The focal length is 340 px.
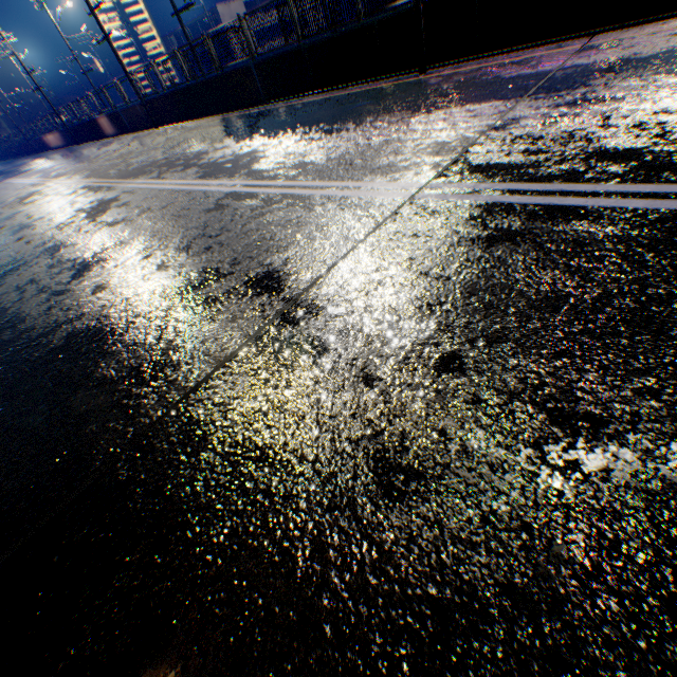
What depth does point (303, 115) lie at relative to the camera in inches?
363

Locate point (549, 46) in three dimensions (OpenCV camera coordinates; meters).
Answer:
(4.51, -6.24, 7.23)

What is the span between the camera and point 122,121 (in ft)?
71.0

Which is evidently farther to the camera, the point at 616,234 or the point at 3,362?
the point at 3,362

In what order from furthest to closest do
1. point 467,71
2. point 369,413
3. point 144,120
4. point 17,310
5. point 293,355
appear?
point 144,120 > point 467,71 > point 17,310 > point 293,355 > point 369,413

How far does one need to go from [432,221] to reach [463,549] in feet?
8.67

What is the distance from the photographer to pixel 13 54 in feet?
78.5

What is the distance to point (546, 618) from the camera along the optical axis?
1069 millimetres

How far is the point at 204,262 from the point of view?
150 inches

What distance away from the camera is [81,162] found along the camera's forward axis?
55.4 ft

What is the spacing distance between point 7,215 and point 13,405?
11.8 meters

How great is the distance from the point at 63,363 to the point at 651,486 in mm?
4035

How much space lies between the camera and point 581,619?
1048 mm

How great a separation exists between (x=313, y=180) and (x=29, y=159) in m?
48.7

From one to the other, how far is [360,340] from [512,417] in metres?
0.99

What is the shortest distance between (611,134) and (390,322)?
328 centimetres

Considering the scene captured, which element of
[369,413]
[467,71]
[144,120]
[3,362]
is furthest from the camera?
[144,120]

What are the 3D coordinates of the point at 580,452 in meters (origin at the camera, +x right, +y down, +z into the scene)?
(0.99, 0.47, 1.39)

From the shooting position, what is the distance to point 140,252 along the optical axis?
466 cm

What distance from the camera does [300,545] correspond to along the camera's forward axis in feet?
4.65

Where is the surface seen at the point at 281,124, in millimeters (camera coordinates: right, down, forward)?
(-1530, -5789, 9148)

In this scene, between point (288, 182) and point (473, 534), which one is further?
point (288, 182)

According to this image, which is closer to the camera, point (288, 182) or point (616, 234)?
point (616, 234)
